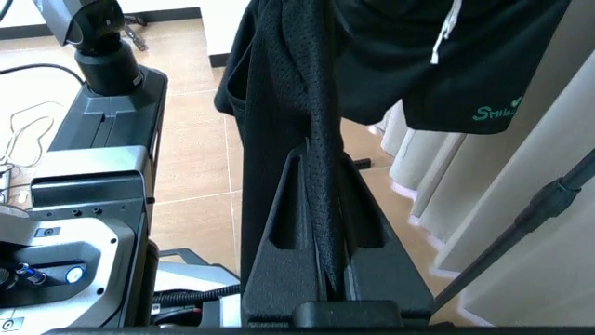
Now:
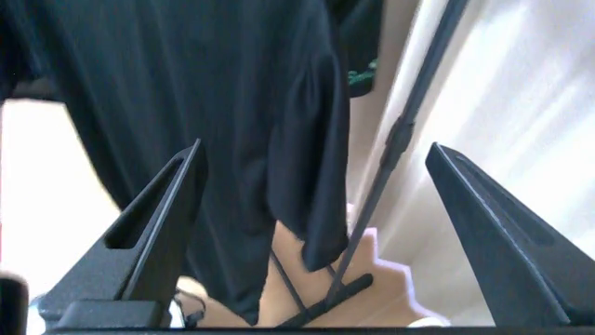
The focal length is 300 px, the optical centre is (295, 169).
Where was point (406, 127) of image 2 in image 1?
[567, 192]
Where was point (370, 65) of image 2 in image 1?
[512, 103]
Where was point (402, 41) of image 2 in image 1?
[560, 79]
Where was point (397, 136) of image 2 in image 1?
[551, 198]
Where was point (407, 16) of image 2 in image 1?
[578, 51]
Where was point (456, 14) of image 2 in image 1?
out of view
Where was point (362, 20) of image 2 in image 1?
[519, 53]
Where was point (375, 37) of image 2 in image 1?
[530, 73]
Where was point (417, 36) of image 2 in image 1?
[587, 77]
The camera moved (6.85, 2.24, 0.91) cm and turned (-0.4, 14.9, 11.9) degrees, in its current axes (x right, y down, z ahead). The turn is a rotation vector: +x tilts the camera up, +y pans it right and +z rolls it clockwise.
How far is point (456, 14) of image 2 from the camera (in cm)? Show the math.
Match in image 1: out of view, so can't triangulate
Depth ≈ 29.5 cm
